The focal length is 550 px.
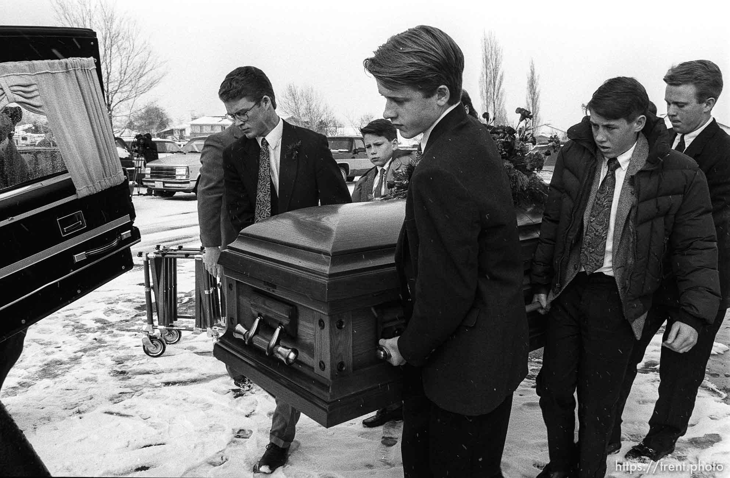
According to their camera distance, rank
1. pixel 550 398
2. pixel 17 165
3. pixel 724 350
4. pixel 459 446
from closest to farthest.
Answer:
pixel 459 446 < pixel 550 398 < pixel 17 165 < pixel 724 350

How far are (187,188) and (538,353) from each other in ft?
37.1

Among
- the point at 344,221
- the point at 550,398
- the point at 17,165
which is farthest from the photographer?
the point at 17,165

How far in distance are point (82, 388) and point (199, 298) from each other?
37.6 inches

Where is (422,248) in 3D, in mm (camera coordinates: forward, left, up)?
(1519, -159, -26)

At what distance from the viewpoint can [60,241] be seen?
10.3 feet

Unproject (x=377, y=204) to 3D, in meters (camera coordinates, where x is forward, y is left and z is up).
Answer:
(2.35, -0.05, 0.15)

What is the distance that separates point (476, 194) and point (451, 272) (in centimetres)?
23

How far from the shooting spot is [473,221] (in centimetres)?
149

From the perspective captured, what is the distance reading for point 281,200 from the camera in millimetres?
2812

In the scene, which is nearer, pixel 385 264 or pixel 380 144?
pixel 385 264

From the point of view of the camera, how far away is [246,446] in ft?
9.71

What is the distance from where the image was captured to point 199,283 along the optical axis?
4.08 meters

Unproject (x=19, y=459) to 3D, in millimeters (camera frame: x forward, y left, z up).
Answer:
(1165, 730, -466)

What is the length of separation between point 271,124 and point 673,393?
2.44 meters

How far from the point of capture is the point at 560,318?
7.77ft

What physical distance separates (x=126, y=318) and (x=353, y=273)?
155 inches

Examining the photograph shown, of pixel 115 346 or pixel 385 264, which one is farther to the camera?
pixel 115 346

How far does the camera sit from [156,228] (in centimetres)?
920

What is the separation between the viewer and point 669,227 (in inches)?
86.3

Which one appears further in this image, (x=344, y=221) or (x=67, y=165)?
(x=67, y=165)

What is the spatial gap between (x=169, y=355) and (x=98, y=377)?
55 cm

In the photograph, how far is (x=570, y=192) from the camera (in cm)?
231
